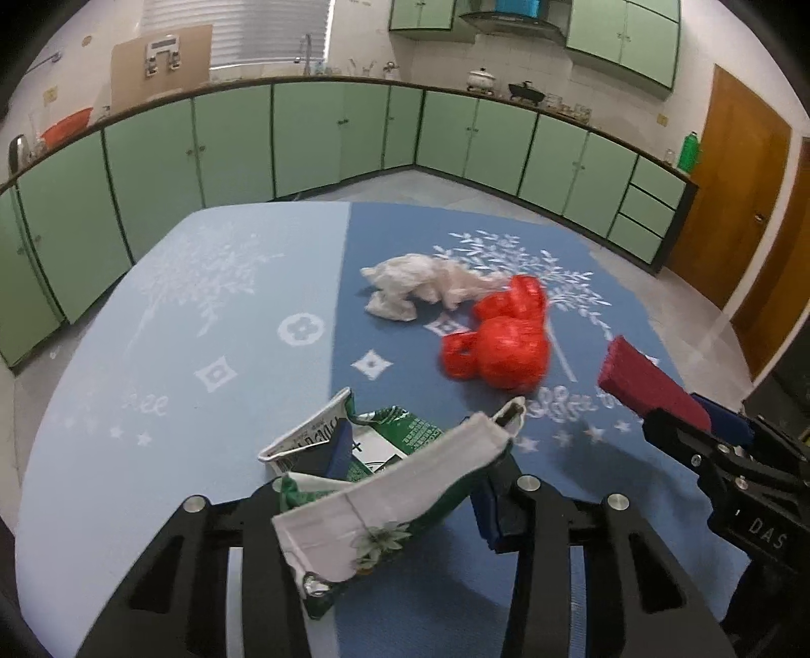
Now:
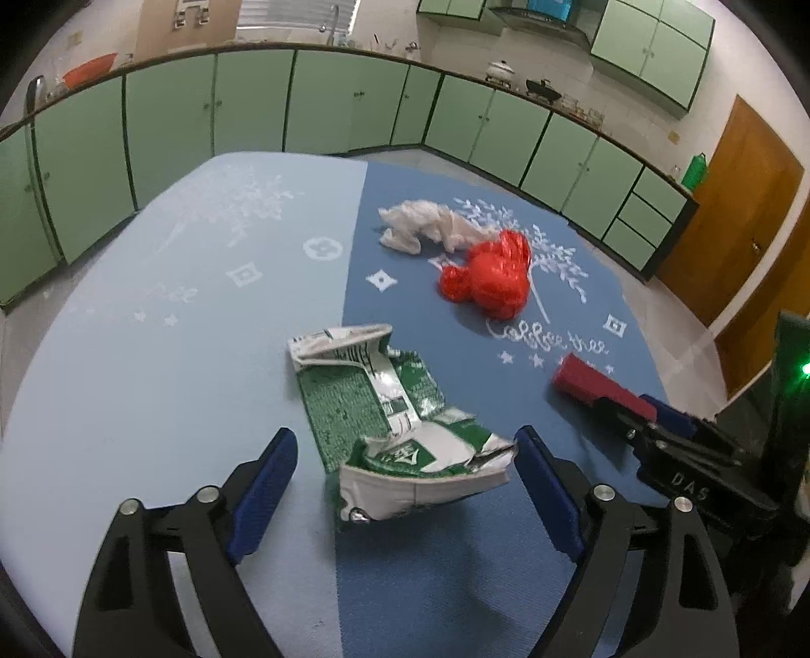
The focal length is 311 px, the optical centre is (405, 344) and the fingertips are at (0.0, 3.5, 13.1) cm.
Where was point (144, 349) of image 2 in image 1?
[123, 472]
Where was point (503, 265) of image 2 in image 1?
[516, 331]
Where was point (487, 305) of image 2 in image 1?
[501, 385]
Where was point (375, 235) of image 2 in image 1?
[361, 300]
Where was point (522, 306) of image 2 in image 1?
[543, 377]
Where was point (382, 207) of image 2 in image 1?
[366, 266]
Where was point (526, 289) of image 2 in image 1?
[546, 354]
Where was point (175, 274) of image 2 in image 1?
[147, 376]
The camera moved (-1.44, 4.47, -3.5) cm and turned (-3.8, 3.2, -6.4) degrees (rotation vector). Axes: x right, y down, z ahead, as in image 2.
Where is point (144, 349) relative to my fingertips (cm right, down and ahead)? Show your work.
Match in image 1: (123, 472)
Lens distortion: too large to triangulate
Depth by eye ≈ 14.3 cm
Right of the camera ≈ -16.3 cm
Down from the camera ≈ 0.3 cm
Offset = (right, down, depth) − fingertips = (-16.3, 0.3, 14.3) − (0.0, 3.5, 13.1) = (-16.3, -3.2, 1.2) cm
Is that point where the fingertips would close? no
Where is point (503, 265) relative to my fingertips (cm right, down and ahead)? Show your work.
Match in image 1: (516, 331)
Lens distortion: too large to triangulate
Depth by eye ≈ 21.2 cm
Right of the camera ≈ 7.1 cm
Down from the camera ≈ -5.7 cm
Offset = (right, down, depth) − fingertips = (7.1, -5.7, 21.2) − (0.0, 3.5, 13.1) = (7.1, -9.2, 8.1) cm
Is that point where the fingertips would close? no
